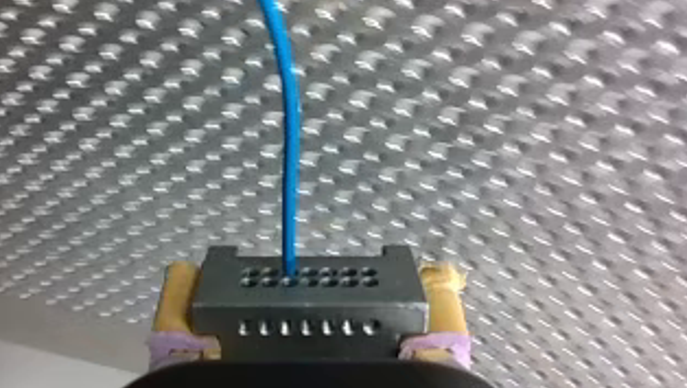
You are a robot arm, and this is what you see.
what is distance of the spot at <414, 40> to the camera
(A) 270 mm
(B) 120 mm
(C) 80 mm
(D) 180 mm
A
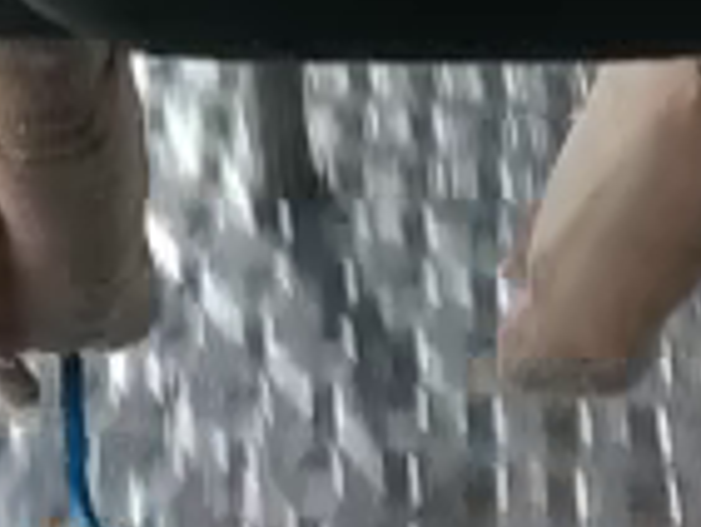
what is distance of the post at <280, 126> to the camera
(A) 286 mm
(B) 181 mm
A
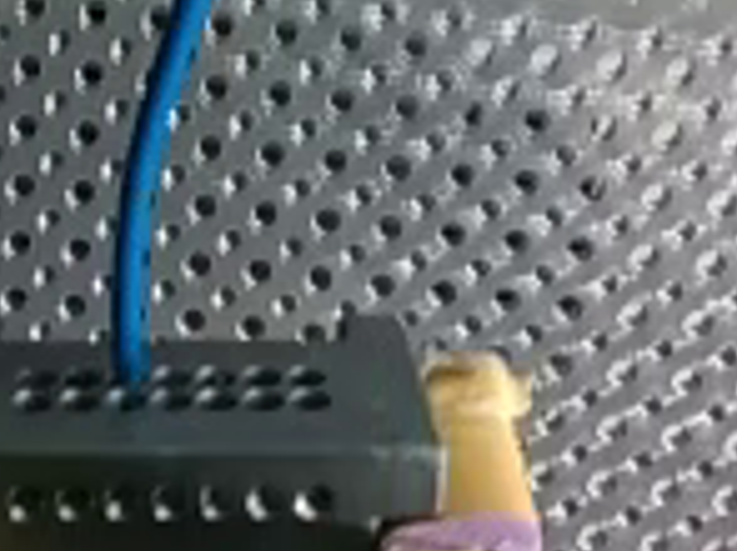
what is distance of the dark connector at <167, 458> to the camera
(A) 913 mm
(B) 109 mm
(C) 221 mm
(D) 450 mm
B
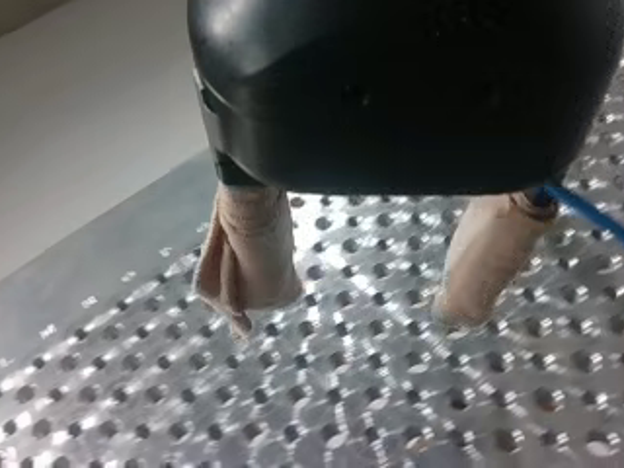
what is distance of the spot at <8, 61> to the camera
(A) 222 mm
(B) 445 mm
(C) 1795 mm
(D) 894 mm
B
